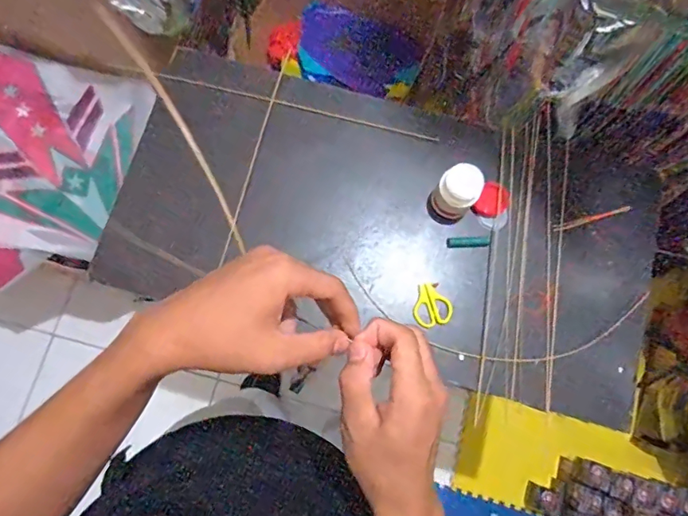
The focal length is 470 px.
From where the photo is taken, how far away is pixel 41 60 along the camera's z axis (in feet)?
3.344

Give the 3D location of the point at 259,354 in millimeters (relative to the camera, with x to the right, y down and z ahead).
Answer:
(-55, 63, 304)

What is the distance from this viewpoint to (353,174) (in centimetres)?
72.7

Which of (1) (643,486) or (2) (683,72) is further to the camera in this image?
(1) (643,486)

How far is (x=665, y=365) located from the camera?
128.8 centimetres

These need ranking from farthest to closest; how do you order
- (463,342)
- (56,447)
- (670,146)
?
(670,146) > (463,342) > (56,447)

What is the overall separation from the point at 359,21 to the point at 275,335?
127.4 centimetres

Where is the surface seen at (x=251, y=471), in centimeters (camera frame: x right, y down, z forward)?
(-8.2, 18.8, 41.2)

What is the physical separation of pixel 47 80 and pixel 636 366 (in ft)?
5.588

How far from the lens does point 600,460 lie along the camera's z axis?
123.2 cm

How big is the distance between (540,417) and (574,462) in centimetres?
14.0

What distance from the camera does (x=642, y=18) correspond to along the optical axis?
628mm

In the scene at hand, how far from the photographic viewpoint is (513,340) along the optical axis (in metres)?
0.667

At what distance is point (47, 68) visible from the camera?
1014 millimetres

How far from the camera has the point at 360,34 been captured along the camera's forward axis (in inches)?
53.73

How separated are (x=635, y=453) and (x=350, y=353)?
52.63 inches

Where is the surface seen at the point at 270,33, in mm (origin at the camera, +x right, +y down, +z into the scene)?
(-203, -619, 1278)

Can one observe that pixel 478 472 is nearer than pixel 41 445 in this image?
No

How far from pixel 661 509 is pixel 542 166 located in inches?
37.97

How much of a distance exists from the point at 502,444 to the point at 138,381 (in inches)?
51.15

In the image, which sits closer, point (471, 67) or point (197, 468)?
point (197, 468)

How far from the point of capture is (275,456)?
1.390 feet

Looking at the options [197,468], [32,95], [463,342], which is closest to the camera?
[197,468]
